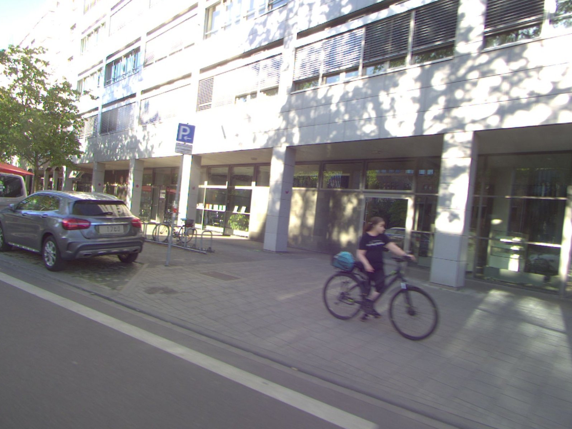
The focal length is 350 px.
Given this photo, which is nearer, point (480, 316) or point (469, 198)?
point (480, 316)

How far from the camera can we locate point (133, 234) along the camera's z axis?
7455 millimetres

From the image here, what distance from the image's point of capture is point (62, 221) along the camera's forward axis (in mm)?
6550

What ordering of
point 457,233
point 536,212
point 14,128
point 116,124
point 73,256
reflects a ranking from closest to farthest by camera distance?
1. point 73,256
2. point 457,233
3. point 536,212
4. point 14,128
5. point 116,124

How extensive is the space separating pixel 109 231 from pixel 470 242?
9.81 metres

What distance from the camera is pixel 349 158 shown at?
1323 cm

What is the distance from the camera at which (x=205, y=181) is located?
80.1 ft

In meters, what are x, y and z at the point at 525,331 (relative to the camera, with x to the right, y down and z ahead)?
(3.94, 1.86, 5.87)

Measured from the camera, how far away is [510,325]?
6.13 metres

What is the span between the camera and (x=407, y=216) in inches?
471

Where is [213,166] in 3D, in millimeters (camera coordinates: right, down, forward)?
(-4021, -2544, 19481)

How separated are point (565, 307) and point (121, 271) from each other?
9.77 m

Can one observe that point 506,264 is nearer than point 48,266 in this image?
No

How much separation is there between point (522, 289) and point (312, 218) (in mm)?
7479

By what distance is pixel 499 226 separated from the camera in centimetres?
1228

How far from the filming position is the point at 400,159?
40.5 feet

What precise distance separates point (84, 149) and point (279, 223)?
20.9 metres

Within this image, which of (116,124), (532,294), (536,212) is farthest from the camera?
(116,124)

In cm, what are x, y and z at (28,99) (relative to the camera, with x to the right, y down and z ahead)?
(-1658, -708, 2248)

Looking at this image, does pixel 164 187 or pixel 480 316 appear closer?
pixel 480 316

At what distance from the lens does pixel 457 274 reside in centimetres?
845

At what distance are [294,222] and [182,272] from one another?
26.2ft

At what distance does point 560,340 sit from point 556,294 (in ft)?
15.0
